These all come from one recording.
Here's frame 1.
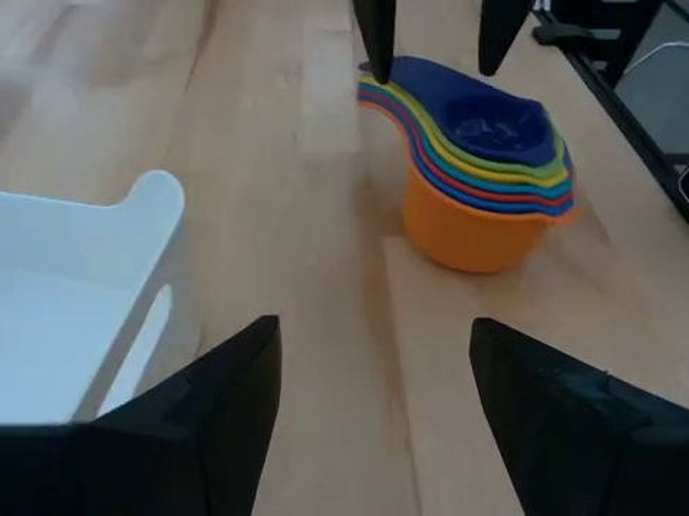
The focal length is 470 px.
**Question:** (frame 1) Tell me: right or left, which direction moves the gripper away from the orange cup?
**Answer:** left

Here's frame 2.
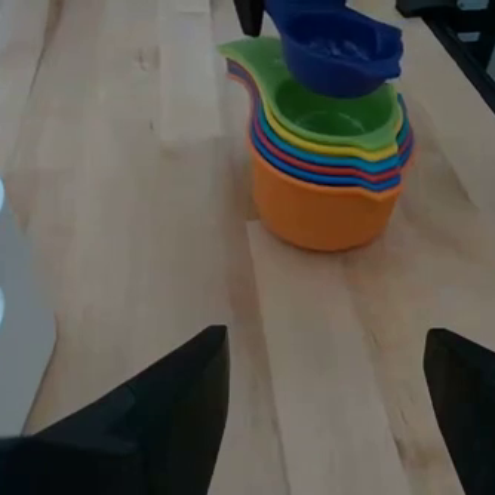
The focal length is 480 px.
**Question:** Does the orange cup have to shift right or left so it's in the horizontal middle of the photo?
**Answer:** left

